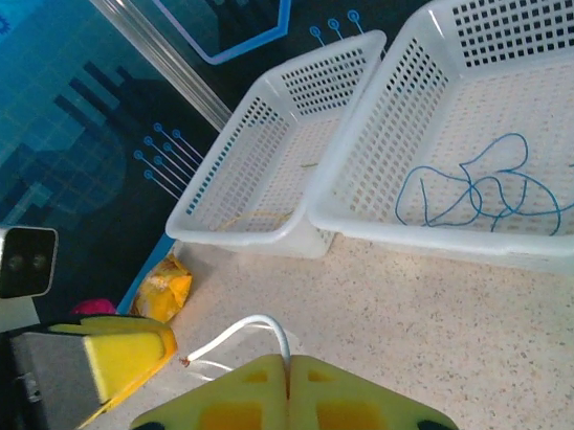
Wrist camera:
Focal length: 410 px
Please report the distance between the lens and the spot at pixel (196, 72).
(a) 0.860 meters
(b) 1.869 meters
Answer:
a
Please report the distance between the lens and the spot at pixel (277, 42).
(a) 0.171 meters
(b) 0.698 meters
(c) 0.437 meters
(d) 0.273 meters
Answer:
b
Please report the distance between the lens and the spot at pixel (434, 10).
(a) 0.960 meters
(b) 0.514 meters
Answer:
b
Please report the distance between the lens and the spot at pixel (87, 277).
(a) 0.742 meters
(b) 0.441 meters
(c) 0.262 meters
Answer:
a
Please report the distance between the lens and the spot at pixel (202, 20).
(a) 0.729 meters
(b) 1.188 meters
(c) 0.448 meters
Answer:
a
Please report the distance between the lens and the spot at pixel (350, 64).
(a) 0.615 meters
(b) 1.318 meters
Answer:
a
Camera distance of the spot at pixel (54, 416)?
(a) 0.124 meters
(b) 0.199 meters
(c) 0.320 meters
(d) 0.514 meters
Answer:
b
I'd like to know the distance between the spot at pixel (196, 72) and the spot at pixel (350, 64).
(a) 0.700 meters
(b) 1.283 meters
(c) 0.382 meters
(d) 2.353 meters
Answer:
c
